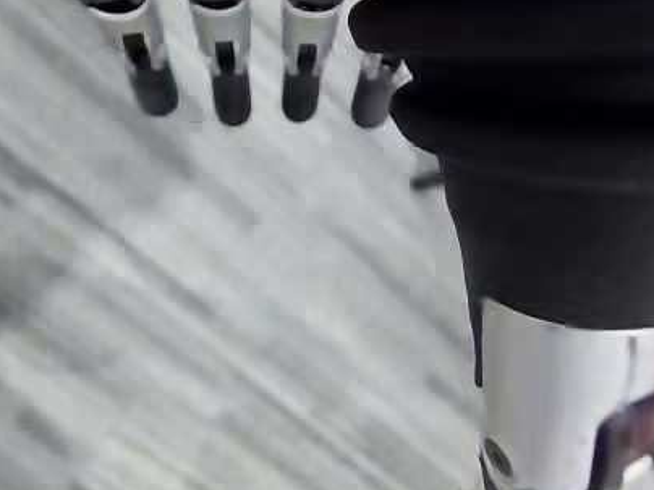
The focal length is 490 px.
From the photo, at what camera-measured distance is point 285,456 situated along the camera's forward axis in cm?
65.8

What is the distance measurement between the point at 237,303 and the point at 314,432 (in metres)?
0.207

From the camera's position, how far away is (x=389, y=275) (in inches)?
29.08

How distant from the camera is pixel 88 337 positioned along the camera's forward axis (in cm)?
55.1

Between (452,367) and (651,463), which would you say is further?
(452,367)

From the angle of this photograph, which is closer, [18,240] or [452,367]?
[18,240]

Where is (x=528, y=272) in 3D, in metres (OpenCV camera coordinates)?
(0.029, 0.004, 0.075)

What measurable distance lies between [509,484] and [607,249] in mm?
62

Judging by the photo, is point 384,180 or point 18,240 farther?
point 384,180

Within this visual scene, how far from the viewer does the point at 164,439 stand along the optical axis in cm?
58.8

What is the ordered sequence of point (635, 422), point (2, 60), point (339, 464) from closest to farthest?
point (635, 422)
point (2, 60)
point (339, 464)

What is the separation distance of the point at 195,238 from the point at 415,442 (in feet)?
1.438

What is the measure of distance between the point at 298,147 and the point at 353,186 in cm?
10.1

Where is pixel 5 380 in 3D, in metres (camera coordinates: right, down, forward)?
(-0.355, 0.151, 0.513)

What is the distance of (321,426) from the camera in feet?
2.241

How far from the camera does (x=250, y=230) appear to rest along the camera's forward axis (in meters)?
0.644

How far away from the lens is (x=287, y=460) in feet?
2.163

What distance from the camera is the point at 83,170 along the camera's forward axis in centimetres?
55.0

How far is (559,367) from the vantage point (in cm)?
8.2

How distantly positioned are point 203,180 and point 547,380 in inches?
22.68

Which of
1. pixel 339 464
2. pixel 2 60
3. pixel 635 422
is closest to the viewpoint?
pixel 635 422

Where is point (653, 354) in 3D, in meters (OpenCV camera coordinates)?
(0.047, 0.016, 0.079)

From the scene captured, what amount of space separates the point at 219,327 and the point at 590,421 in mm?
570
